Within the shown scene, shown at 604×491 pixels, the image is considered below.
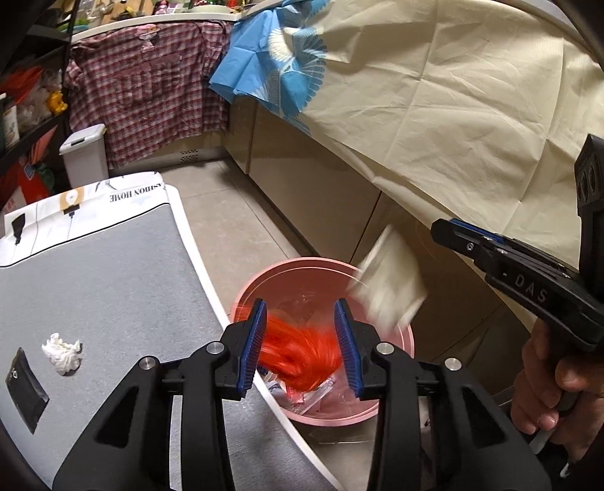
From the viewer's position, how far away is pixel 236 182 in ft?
3.44

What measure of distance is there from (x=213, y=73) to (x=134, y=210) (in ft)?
2.85

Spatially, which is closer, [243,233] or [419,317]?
[419,317]

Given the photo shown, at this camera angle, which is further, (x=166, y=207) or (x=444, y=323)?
(x=444, y=323)

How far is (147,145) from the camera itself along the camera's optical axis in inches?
33.07

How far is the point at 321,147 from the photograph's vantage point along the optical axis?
20.26 inches

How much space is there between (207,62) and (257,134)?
1.554ft

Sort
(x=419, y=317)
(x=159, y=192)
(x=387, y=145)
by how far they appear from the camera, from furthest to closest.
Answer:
(x=419, y=317), (x=159, y=192), (x=387, y=145)

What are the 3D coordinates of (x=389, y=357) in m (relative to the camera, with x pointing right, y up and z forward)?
(0.029, -0.038, 0.069)

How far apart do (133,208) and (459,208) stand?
1.578 feet

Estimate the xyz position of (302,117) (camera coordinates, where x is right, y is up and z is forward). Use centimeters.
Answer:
(0.0, 26.7, 43.1)

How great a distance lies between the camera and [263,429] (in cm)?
14.2

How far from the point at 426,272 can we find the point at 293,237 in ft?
1.75

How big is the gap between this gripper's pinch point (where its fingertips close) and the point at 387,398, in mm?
83

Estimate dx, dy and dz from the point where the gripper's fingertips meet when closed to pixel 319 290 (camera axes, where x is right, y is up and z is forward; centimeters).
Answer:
(3.0, -4.2, 26.5)

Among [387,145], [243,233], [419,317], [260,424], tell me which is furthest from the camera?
[243,233]

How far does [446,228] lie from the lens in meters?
0.14

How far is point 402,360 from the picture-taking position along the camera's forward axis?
67 millimetres

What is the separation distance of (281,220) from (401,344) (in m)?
0.69

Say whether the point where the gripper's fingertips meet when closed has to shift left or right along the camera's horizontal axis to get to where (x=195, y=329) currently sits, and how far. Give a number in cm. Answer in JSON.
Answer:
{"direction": "left", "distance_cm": 10.3}

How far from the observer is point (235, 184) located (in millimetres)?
1030

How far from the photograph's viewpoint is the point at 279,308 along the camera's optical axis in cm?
39.0

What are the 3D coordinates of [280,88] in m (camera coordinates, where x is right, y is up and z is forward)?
(-0.053, 0.379, 0.466)

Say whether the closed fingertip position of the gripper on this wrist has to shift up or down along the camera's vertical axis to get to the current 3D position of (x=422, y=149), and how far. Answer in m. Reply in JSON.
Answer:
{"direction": "up", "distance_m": 0.165}

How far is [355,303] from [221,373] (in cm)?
33.9

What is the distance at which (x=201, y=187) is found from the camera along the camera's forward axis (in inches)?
38.14

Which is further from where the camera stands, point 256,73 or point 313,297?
point 256,73
